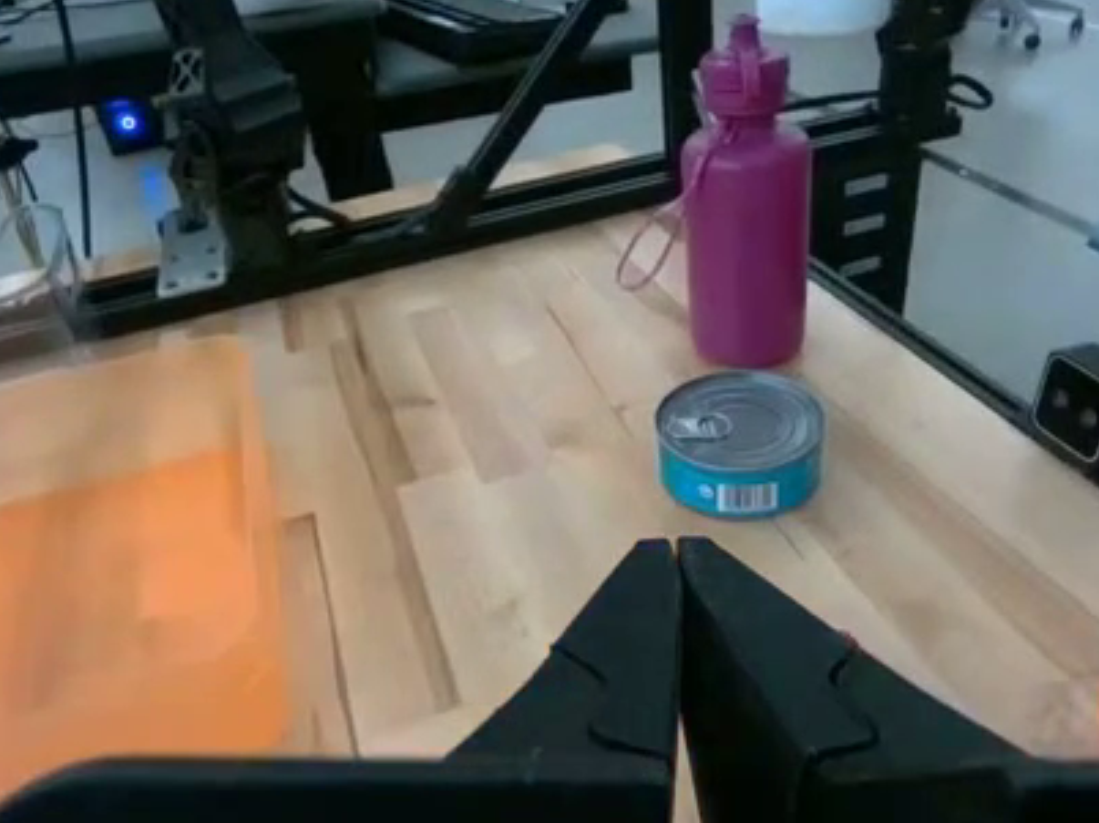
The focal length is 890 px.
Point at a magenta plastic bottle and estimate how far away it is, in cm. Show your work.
Position in the image: (747, 151)
Edge pixels: (687, 192), (810, 192)
Span in pixels = 810 - 687 = 123 px
Real span ≈ 6.8 cm
Distance = focal length * real span / span in pixels = 890 * 6.8 / 123 = 49.2 cm
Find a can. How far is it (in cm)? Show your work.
Position in the image: (742, 419)
Edge pixels: (660, 445), (821, 445)
Span in pixels = 821 - 660 = 161 px
Real span ≈ 7.8 cm
Distance = focal length * real span / span in pixels = 890 * 7.8 / 161 = 43.1 cm
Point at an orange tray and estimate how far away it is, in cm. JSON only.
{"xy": [20, 630], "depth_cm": 41.8}
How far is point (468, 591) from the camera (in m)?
0.412
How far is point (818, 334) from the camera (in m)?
0.569
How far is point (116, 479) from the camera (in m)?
0.509
